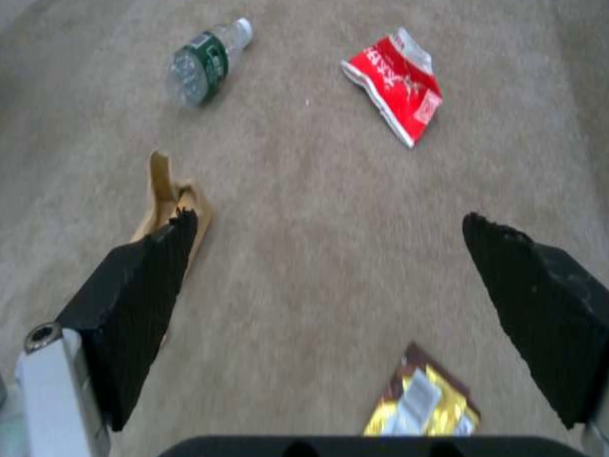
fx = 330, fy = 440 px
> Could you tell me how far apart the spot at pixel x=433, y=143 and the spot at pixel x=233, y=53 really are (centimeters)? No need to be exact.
32 centimeters
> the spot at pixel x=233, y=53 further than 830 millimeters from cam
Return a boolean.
False
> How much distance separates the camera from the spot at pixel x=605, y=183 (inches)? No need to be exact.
16 inches
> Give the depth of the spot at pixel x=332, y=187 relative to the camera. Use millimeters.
416 millimeters
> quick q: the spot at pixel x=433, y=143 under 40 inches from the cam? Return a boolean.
True
